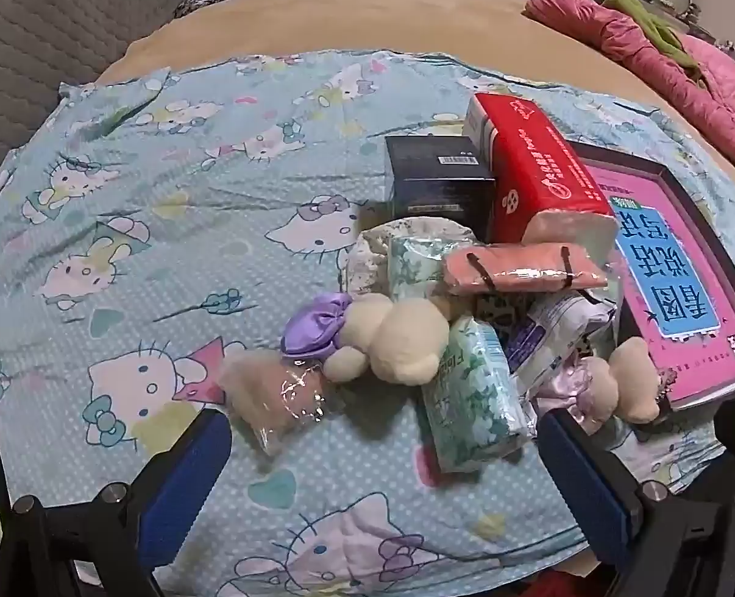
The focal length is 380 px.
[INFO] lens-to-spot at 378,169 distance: 36.0 cm.
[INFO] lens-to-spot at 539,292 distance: 21.1 cm.
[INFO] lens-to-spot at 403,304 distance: 20.3 cm.
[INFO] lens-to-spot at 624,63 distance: 71.2 cm.
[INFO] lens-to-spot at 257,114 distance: 41.3 cm.
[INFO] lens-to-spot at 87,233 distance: 28.6 cm.
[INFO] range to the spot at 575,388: 19.0 cm.
